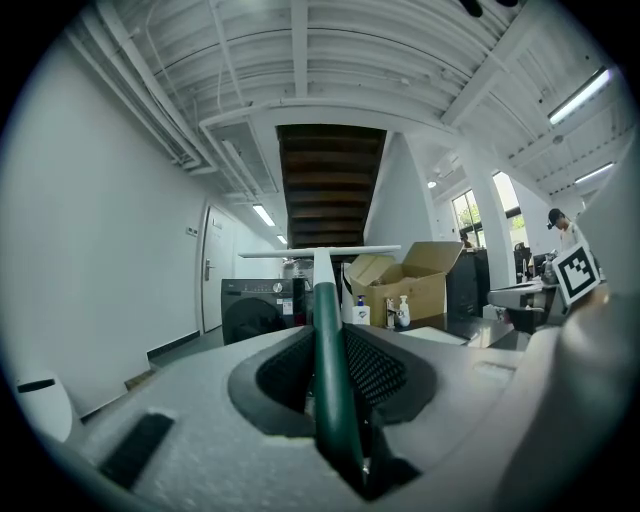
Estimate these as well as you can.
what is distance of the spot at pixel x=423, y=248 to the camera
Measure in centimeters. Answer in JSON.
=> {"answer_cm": 118.4}
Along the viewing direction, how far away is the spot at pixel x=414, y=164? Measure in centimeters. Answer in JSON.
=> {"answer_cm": 122.9}
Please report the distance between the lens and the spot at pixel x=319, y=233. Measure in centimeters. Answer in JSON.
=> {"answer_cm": 263.9}
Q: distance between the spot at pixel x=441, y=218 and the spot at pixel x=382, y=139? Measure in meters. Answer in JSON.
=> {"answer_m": 5.403}
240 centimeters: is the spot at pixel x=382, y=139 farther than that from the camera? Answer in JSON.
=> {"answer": false}
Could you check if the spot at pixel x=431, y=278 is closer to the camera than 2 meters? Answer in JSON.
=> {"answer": true}
